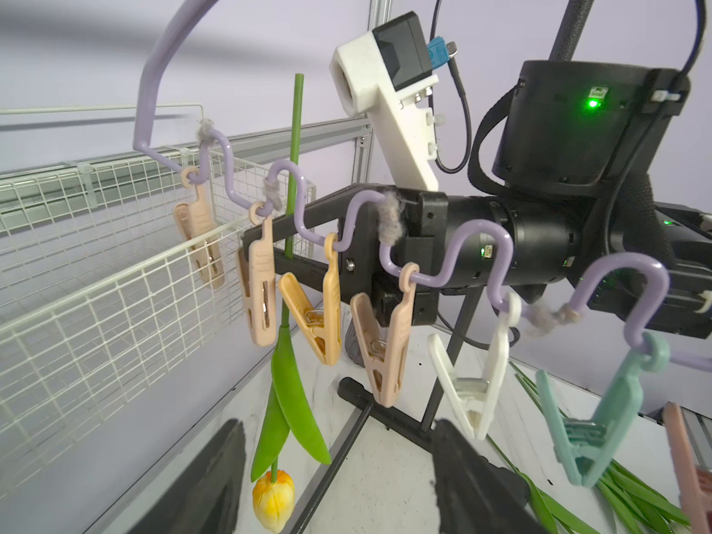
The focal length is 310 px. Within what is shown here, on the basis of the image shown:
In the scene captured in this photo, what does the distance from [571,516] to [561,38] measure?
541 millimetres

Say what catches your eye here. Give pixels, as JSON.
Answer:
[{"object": "yellow tulip", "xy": [288, 371]}]

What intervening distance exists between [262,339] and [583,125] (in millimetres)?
202

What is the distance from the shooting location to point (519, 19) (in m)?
0.514

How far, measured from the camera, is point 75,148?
24.5 cm

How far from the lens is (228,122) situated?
374 millimetres

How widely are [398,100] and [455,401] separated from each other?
143mm

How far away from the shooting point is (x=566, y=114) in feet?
0.515

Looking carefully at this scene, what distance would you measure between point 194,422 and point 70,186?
0.404m

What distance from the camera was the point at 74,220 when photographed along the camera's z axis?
25.8cm

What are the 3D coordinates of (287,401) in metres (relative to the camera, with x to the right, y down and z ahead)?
(-0.048, 0.087, 0.210)

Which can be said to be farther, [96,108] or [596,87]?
[96,108]

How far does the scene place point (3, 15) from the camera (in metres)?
0.189

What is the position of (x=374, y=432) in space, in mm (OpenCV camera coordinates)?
(28, 258, 516)

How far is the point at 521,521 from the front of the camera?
0.063 metres

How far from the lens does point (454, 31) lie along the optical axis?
558 millimetres

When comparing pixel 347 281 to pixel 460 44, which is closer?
pixel 347 281
